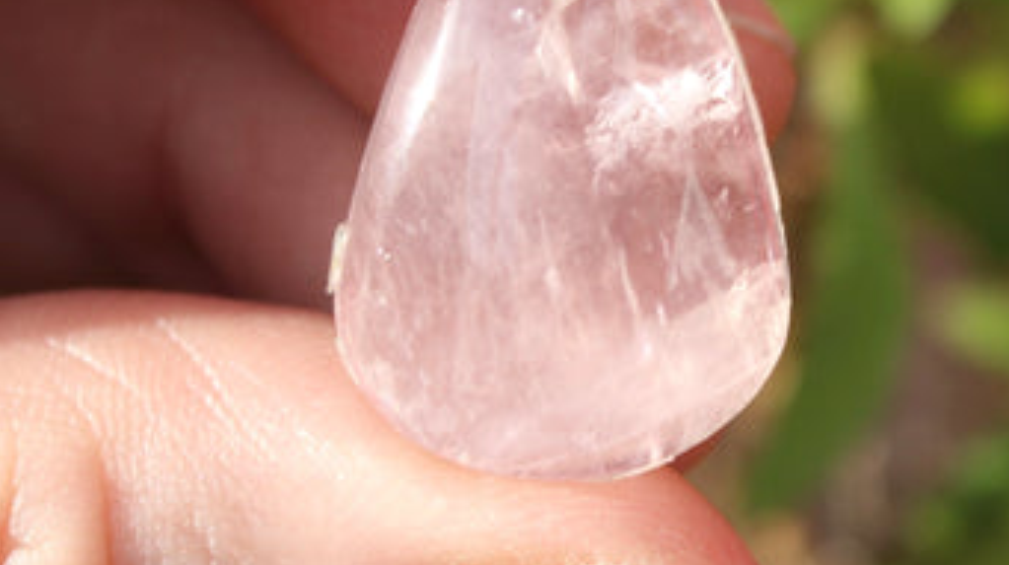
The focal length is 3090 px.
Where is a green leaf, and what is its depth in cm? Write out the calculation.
Location: (841, 326)
Opposite edges: (803, 498), (874, 131)
Apparent size = √((874 − 803)² + (498 − 131)²) = 374 px
Actual size ≈ 2.1 cm
Distance from the camera = focal length × actual size / apparent size = 3090 × 2.1 / 374 = 17.4 cm
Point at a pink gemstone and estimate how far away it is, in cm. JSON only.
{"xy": [566, 181], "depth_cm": 13.3}
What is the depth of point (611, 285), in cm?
13.3
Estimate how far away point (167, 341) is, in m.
0.14
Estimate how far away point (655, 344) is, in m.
0.13
